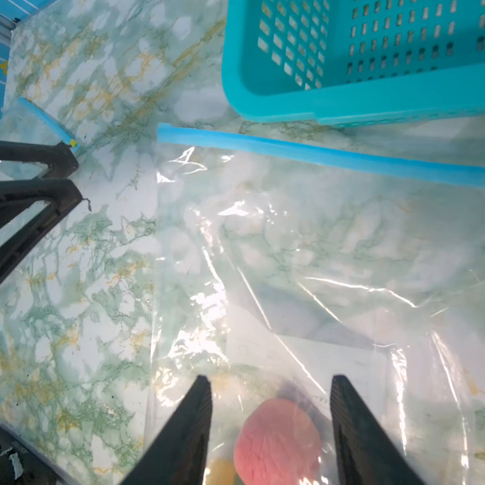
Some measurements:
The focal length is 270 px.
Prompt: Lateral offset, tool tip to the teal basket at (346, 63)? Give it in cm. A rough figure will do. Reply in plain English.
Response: Should be 7 centimeters to the right.

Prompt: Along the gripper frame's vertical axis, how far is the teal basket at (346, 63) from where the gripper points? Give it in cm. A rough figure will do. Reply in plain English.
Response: It's 11 centimeters up.

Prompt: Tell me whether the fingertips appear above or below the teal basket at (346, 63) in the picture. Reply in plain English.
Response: The fingertips appear below the teal basket at (346, 63) in the picture.

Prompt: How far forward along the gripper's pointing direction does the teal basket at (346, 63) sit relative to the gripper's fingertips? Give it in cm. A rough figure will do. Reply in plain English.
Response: Around 20 centimeters to go.

